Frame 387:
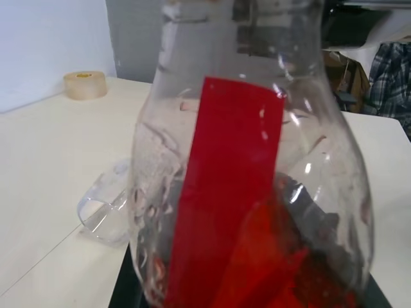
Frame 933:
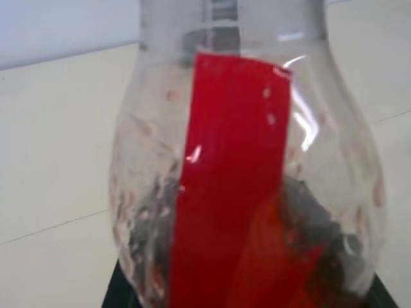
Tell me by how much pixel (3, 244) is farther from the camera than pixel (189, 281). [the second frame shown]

Roughly 147 millimetres.

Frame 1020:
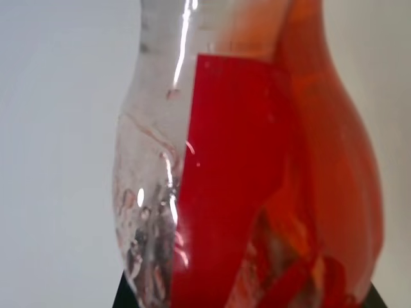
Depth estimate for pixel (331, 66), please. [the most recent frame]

Approximately 222 millimetres.

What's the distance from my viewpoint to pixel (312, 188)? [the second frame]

The camera is 172 millimetres from pixel (312, 188).

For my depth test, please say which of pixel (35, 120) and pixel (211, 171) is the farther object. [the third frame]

Pixel (35, 120) is more distant.

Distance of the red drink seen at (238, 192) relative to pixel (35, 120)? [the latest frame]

About 323 millimetres.

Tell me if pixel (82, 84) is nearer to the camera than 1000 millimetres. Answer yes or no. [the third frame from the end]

yes

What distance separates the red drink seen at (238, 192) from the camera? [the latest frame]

Looks like 158 millimetres.

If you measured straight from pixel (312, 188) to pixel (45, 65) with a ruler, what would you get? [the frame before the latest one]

About 427 millimetres, straight-line.

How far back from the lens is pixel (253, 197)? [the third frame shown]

Approximately 164 millimetres.

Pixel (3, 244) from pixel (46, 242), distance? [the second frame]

Best guess: 35 millimetres.

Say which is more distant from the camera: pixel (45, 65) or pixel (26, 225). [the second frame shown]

Pixel (45, 65) sits farther back.

